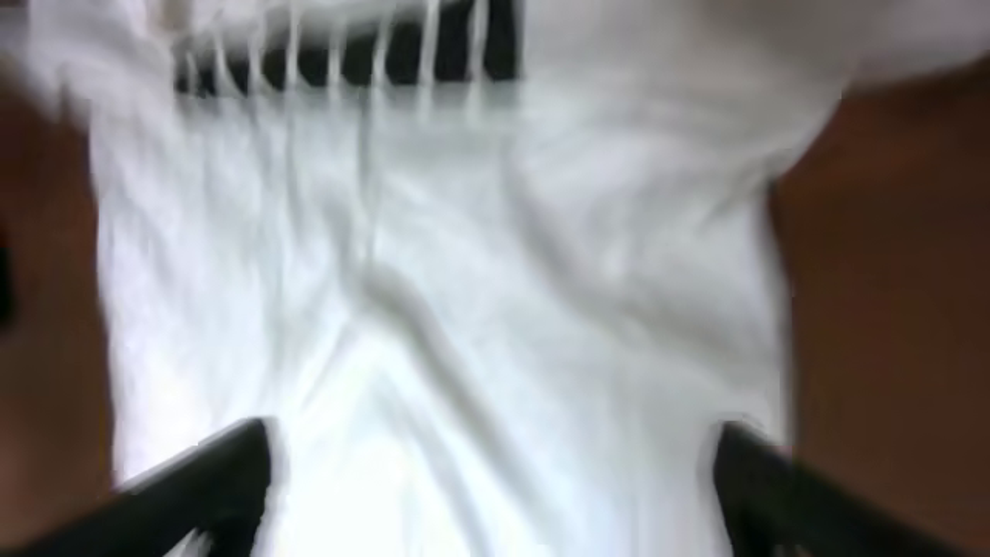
**Question:** Estimate how much forward motion is left before the fingertips draw level with the shirt located at (464, 310).
A) 4 inches
B) 7 inches
**Answer:** B)

**Question:** hmm, the shirt located at (464, 310)... left of my hand or right?
A) left
B) right
**Answer:** A)

